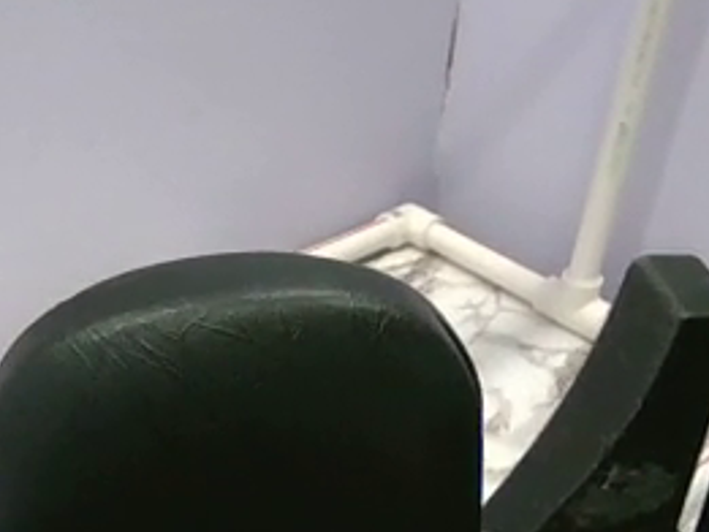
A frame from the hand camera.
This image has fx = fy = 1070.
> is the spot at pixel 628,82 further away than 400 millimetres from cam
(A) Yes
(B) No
A
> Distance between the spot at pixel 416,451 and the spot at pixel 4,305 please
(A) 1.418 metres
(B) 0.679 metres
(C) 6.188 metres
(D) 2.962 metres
B
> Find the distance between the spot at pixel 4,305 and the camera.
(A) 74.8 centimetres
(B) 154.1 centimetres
A
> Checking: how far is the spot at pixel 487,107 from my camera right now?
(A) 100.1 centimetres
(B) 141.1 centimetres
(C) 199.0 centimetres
A
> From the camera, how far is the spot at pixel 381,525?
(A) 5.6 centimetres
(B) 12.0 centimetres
B
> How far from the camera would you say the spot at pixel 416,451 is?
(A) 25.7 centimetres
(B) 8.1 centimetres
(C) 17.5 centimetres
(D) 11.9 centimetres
D
